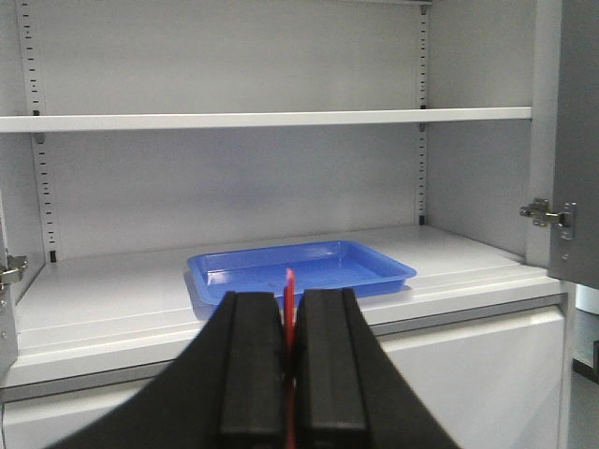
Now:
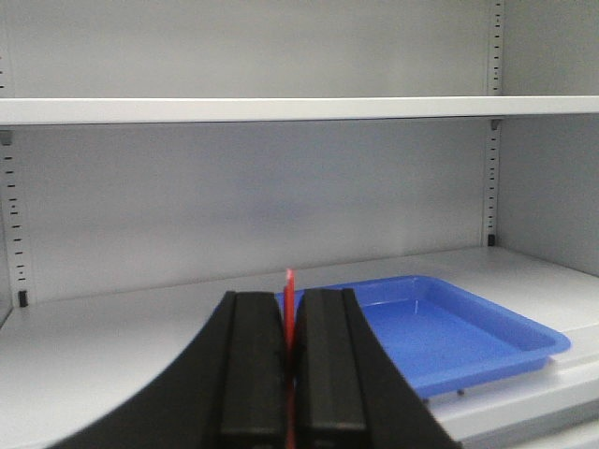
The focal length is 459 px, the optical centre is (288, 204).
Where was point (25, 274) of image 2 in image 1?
[55, 238]
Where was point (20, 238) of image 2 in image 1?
[50, 212]
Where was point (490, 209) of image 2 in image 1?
[421, 195]
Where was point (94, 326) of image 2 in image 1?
[105, 273]
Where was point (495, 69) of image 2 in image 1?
[422, 83]
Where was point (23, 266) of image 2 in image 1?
[53, 232]
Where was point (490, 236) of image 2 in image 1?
[421, 216]
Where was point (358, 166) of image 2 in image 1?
[310, 160]
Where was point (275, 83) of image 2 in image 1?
[243, 96]
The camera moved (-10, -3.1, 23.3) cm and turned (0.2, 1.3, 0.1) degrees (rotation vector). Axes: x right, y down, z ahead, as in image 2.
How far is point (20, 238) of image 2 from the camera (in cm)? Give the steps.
Same point in image 1: (50, 212)
Lens distortion: small
With the camera's turn undone = (50, 212) rotated by (-0.2, -1.3, -0.1) degrees = (37, 214)
Disparity in y = 214 − 238 = -24 px
Pixels from centre = 214 − 204 = 10 px
Depth = (focal length × move down − pixels from centre × move ahead) ÷ disparity = (459 × (-3.1) − 10 × 23.3) ÷ (-24) = (-1422.9 − 233) ÷ (-24) = -1655.9 ÷ (-24) = 69.0 cm
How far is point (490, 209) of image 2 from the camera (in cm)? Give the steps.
Same point in image 1: (421, 195)
Lens distortion: small
With the camera's turn undone = (421, 195) rotated by (-0.2, -1.3, -0.1) degrees = (410, 196)
Disparity in x = 410 − 490 = -80 px
Pixels from centre = 410 − 288 = 122 px
Depth = (focal length × move right − pixels from centre × move ahead) ÷ disparity = (459 × (-10) − 122 × 23.3) ÷ (-80) = (-4590 − 2842.6) ÷ (-80) = -7432.6 ÷ (-80) = 92.9 cm
